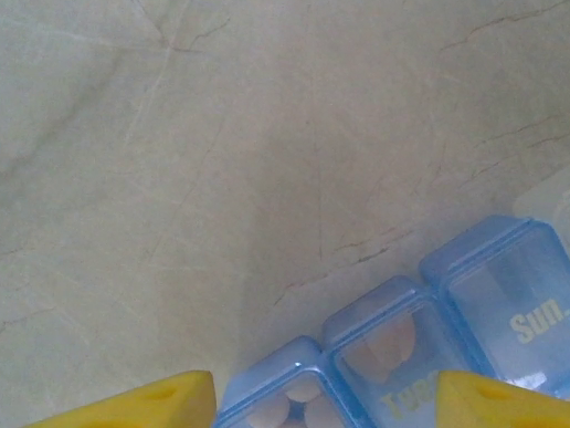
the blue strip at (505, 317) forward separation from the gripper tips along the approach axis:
0.7 cm
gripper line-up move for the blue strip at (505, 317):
3.9 cm right, then 1.5 cm up
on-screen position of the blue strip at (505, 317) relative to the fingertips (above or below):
above
